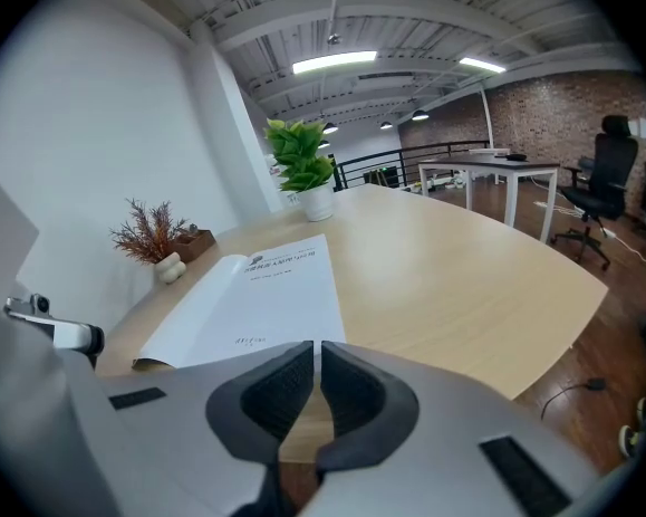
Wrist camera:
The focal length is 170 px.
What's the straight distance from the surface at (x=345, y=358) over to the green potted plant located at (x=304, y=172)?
43.8 cm
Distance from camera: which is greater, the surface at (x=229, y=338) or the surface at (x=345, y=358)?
the surface at (x=229, y=338)
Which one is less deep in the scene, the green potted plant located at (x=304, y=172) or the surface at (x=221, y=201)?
the green potted plant located at (x=304, y=172)
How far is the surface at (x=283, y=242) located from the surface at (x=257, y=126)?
334.0 cm
